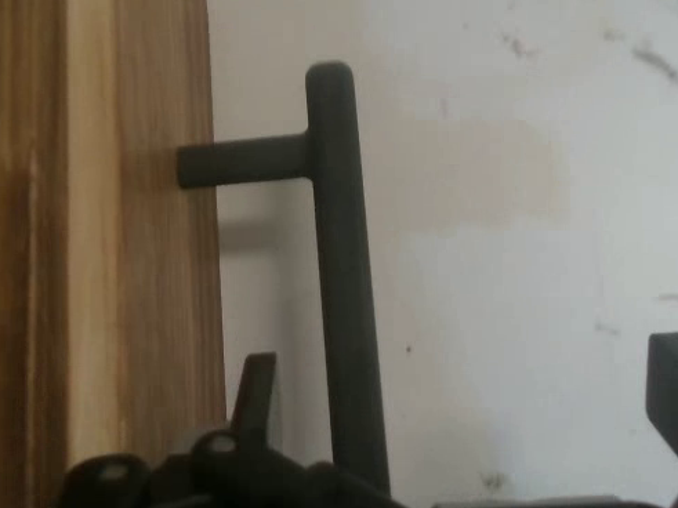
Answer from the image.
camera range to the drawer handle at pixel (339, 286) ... 9 inches
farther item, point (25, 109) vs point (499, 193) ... point (499, 193)
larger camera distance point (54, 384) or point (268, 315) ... point (268, 315)
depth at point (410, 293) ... 12 inches
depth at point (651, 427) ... 11 inches
